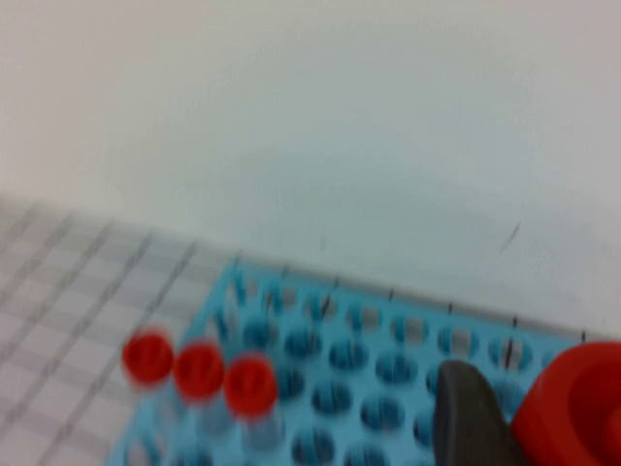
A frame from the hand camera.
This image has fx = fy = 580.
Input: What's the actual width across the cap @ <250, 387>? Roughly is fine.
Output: 29 mm
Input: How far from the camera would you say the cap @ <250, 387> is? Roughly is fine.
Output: 319 mm
